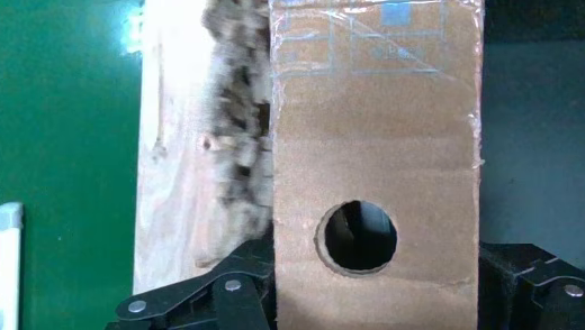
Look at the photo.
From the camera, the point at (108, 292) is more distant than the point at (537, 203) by 9 cm.
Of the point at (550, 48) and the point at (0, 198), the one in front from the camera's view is the point at (550, 48).
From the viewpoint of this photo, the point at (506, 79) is 32 cm away.
